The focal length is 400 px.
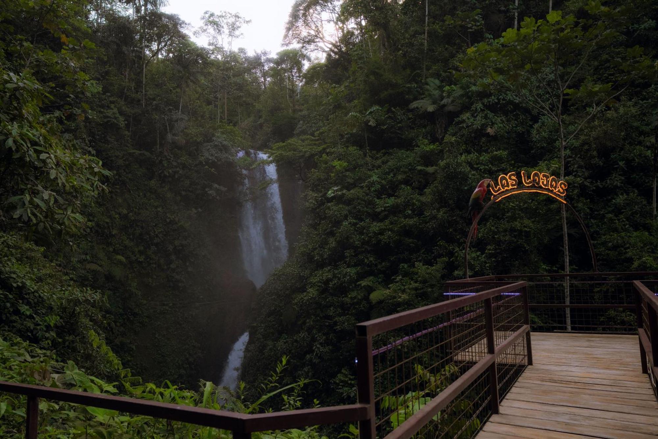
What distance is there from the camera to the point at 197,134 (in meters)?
22.2

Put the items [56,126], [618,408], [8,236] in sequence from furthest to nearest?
[8,236] > [56,126] > [618,408]

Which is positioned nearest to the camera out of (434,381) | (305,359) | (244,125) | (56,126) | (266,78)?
(434,381)

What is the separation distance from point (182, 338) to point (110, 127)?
1059 centimetres

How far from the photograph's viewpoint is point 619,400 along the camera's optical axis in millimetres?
3584

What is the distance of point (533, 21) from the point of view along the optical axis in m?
9.22

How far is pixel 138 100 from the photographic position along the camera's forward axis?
849 inches

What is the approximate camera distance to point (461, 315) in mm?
4367

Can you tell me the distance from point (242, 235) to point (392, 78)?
12269mm

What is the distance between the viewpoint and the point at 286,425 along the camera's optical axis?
131 cm

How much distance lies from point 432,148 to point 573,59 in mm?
5383

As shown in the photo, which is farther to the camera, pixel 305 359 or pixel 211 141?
pixel 211 141

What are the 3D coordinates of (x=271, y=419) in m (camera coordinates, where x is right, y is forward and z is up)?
(-0.18, 1.26, -0.62)

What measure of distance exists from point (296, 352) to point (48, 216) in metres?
10.1

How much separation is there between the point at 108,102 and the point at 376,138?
12860mm

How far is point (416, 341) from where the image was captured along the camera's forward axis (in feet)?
8.07

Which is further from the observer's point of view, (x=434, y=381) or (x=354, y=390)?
(x=354, y=390)

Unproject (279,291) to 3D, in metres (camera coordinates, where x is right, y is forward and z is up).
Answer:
(-2.07, 16.81, -2.99)

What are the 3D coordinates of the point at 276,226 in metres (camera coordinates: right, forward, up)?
(-3.30, 25.25, -0.43)

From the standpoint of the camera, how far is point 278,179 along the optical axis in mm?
25266

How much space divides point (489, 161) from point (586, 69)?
4.49 m

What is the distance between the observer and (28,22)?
48.0 ft

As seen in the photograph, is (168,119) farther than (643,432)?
Yes
